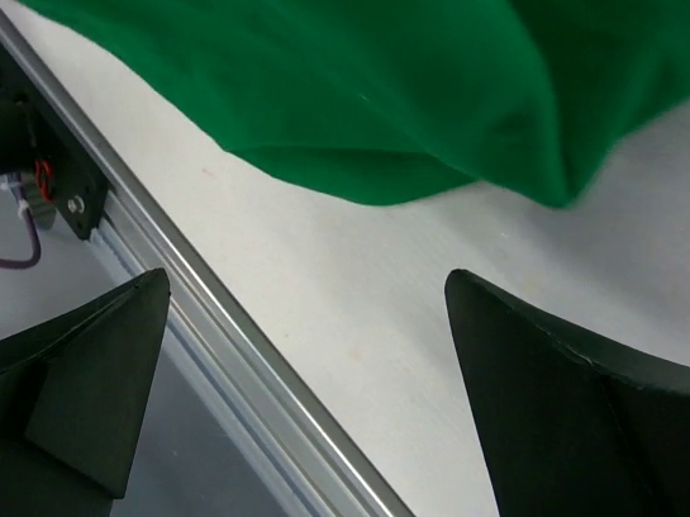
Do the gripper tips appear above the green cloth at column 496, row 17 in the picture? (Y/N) N.
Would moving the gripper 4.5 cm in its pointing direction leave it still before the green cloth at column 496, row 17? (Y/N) Y
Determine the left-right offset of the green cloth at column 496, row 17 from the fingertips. 0.058 m to the right to line up with the green cloth at column 496, row 17.
